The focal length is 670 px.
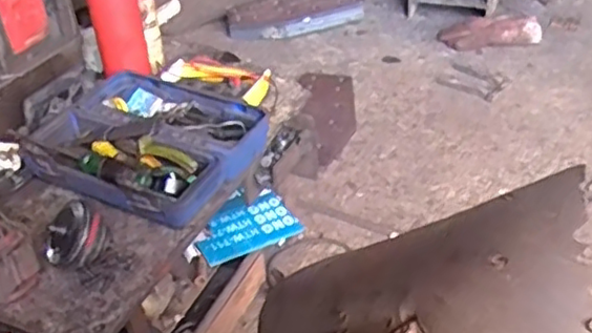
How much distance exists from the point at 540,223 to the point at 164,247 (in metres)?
0.603

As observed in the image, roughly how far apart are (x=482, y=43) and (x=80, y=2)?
117.8 centimetres

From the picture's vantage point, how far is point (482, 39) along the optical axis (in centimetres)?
191.9

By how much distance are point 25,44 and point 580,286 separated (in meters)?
0.978

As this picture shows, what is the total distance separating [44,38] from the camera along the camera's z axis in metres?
1.095

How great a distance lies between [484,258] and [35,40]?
0.947m

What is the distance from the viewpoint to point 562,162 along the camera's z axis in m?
1.463

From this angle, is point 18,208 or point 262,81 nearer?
point 18,208

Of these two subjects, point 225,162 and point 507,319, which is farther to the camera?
point 225,162

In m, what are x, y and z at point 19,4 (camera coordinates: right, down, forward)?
(-0.427, -0.250, 1.036)

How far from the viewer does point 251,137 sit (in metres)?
0.948

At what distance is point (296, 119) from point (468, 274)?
0.773 meters

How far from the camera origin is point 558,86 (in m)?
1.709

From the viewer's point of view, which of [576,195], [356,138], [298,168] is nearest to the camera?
[576,195]

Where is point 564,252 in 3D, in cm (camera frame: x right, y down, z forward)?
(12.0, 3.9, 30.0)

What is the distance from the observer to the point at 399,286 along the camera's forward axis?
1.162 ft

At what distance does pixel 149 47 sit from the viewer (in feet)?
3.785

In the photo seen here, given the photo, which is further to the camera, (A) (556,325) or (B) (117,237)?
(B) (117,237)

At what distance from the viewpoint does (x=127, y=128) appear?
0.954m

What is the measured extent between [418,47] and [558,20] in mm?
484

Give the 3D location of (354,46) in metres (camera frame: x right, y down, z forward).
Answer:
(0.172, -0.354, 1.981)

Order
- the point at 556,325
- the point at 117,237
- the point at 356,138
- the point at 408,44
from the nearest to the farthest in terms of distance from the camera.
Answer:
the point at 556,325
the point at 117,237
the point at 356,138
the point at 408,44

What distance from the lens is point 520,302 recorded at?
0.297 metres
